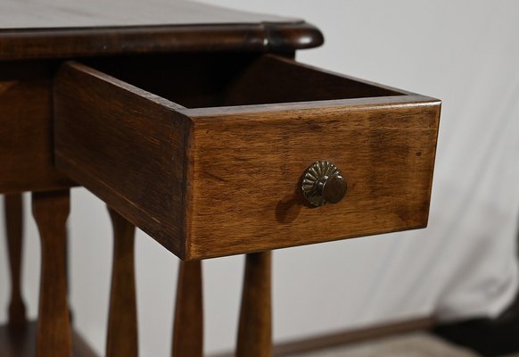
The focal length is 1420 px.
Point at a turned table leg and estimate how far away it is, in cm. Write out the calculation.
Position in the image: (14, 256)
Endpoints: (14, 194), (16, 326)
Apparent span = √((16 − 14)² + (326 − 194)²) = 132 px
Physical span ≈ 12.9 cm
Depth = focal length × physical span / apparent span = 1420 × 12.9 / 132 = 138.8 cm
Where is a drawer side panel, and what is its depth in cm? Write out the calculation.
Position in the image: (124, 149)
Endpoints: (63, 65), (183, 254)
Apparent span = √((183 − 63)² + (254 − 65)²) = 224 px
Physical span ≈ 14.1 cm
Depth = focal length × physical span / apparent span = 1420 × 14.1 / 224 = 89.4 cm
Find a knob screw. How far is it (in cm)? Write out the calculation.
Position in the image: (323, 184)
Endpoints: (305, 171), (342, 197)
Apparent span = √((342 − 305)² + (197 − 171)²) = 45 px
Physical span ≈ 2.8 cm
Depth = focal length × physical span / apparent span = 1420 × 2.8 / 45 = 88.4 cm
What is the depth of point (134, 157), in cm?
88.5
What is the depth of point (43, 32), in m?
0.949
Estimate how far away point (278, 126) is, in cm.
83.5
